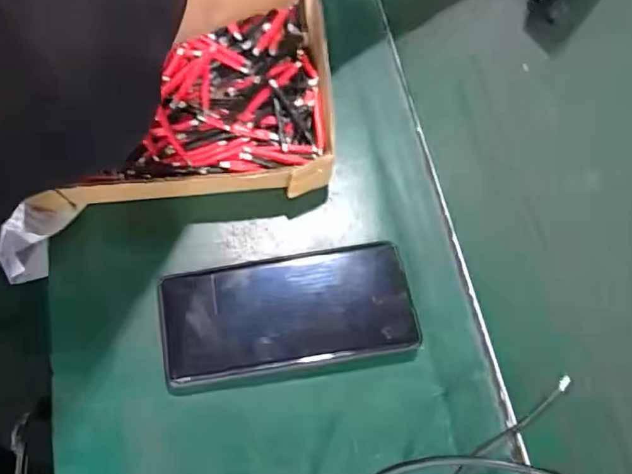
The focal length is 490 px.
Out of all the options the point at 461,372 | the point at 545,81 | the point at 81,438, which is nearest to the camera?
the point at 81,438

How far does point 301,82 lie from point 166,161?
0.388 ft

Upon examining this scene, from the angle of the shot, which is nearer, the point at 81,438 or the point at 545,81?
the point at 81,438

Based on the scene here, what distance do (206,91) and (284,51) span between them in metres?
0.072

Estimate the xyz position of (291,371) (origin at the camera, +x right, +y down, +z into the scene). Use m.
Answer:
(-0.016, 0.087, 0.305)

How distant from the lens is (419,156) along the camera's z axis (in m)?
0.393

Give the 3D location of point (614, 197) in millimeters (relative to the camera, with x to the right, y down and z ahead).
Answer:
(223, -26, 417)

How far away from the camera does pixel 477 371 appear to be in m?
0.325

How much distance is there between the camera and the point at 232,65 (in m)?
0.389

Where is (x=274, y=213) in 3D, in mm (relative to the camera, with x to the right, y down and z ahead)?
(-32, -16, 362)

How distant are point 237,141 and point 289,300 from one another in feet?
0.405

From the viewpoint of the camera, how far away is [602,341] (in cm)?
37.0

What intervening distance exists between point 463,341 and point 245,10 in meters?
0.261

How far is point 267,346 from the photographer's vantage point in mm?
309

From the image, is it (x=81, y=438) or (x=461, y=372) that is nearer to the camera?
(x=81, y=438)

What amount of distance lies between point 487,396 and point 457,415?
0.91 inches

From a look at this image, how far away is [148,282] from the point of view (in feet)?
1.061

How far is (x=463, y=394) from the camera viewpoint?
0.318m

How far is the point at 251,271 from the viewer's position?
1.083 ft

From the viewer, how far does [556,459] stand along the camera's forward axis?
12.84 inches

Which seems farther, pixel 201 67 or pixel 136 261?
pixel 201 67

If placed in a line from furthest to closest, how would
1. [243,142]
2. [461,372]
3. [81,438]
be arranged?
[243,142] → [461,372] → [81,438]

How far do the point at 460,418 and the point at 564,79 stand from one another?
295 mm
